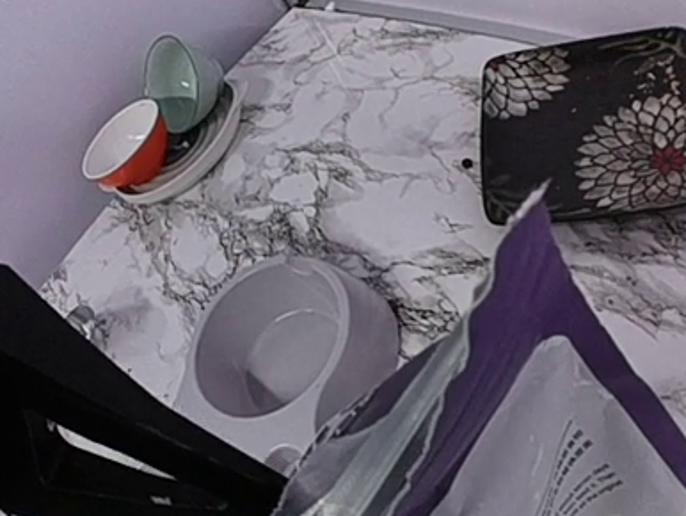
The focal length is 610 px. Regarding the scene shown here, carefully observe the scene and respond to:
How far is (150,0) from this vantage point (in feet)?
2.36

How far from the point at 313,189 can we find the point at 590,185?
10.05 inches

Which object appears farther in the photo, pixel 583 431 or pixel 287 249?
pixel 287 249

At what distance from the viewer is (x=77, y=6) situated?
65.8 cm

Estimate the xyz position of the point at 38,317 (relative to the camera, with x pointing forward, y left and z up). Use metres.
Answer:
(0.108, 0.059, -0.011)

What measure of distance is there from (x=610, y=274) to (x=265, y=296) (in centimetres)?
26.0

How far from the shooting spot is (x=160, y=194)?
657 mm

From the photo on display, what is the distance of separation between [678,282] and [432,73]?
0.33 metres

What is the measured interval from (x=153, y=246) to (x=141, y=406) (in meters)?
0.56

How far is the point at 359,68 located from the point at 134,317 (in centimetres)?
35.5

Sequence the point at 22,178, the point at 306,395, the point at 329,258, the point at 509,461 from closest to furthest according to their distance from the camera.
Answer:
the point at 509,461, the point at 306,395, the point at 329,258, the point at 22,178

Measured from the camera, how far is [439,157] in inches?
20.64

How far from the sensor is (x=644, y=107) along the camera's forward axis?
44.4 centimetres

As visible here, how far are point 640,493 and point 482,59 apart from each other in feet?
1.64

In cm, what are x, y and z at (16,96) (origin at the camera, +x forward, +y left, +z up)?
(64.7, 38.8, 19.7)

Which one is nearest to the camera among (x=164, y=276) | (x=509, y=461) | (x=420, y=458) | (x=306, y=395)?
(x=420, y=458)

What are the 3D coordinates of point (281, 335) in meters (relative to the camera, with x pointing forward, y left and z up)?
(0.483, 0.049, -0.061)

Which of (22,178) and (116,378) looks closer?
(116,378)

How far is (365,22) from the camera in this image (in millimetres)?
704

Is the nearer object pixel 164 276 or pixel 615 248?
pixel 615 248

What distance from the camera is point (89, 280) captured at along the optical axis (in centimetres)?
66.4

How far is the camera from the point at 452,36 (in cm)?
61.4

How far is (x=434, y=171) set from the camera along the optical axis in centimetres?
51.7
